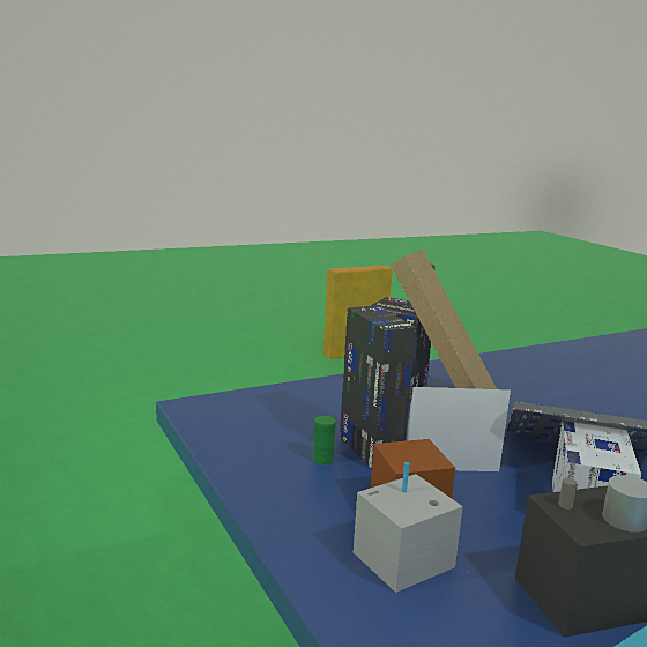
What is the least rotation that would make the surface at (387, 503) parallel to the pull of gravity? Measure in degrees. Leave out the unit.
90
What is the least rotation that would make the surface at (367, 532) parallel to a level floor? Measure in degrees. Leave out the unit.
90
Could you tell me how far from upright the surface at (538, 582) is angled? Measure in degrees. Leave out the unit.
0
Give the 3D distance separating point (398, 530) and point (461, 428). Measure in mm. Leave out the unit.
217
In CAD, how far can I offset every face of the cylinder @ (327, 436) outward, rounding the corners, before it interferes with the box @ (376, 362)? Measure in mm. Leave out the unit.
29
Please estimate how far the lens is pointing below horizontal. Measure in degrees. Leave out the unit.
17
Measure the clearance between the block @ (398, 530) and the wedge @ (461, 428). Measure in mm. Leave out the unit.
116
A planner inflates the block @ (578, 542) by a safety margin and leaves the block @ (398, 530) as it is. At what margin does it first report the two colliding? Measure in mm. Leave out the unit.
49
